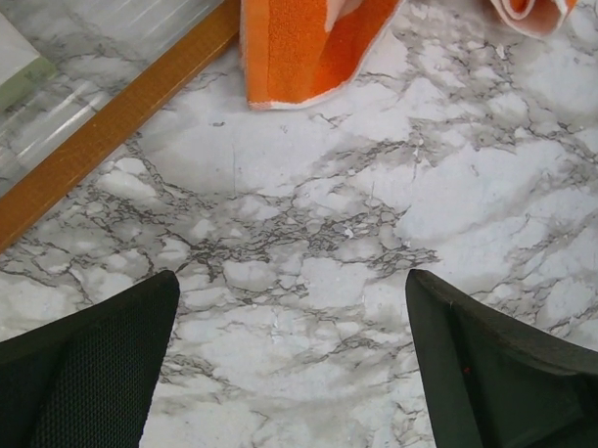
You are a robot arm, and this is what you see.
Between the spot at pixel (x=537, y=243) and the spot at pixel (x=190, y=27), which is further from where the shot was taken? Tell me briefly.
My answer is the spot at pixel (x=537, y=243).

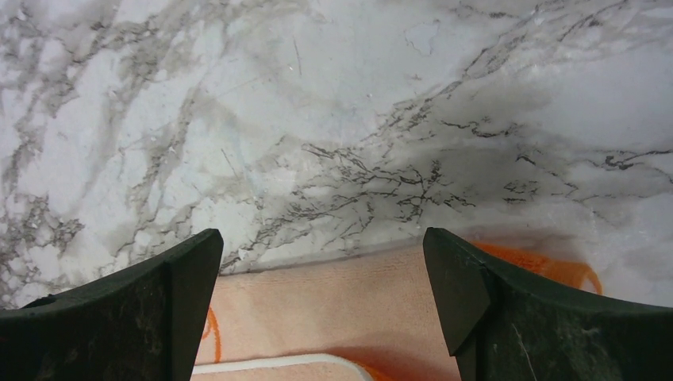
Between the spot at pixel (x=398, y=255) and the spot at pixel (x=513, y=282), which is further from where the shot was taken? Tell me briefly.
My answer is the spot at pixel (x=398, y=255).

